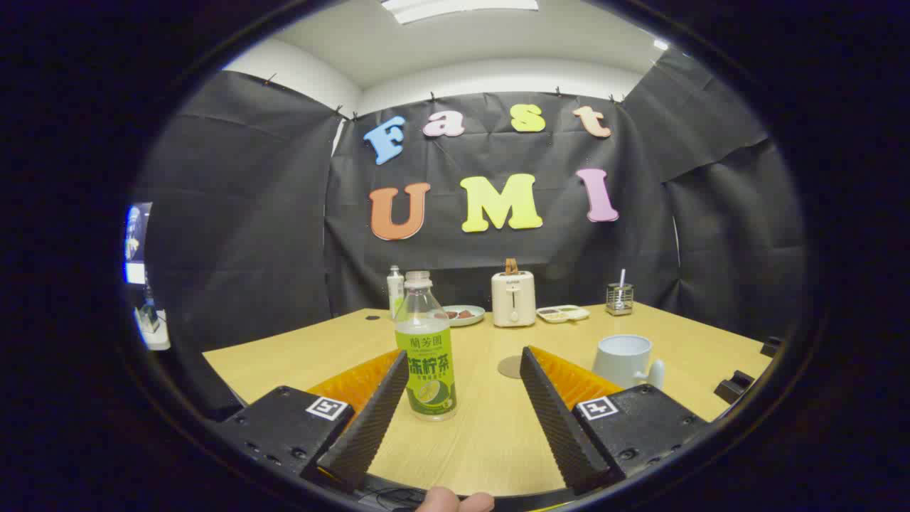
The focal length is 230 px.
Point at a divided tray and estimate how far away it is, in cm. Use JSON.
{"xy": [563, 313], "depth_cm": 62.6}
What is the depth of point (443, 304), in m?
0.913
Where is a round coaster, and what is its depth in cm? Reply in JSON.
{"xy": [510, 367], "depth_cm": 35.5}
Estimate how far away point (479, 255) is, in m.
0.909
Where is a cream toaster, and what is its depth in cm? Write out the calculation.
Pixel: (513, 299)
Opposite edges: (491, 293), (535, 291)
Apparent span = √((535 - 491)² + (293 - 291)²) = 44 px
True span ≈ 12.0 cm
Distance from the camera = focal length · true span / apparent span = 230 · 12.0 / 44 = 62.7 cm
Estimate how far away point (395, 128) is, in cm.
102.5
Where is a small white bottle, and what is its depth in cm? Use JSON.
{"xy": [395, 290], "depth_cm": 70.8}
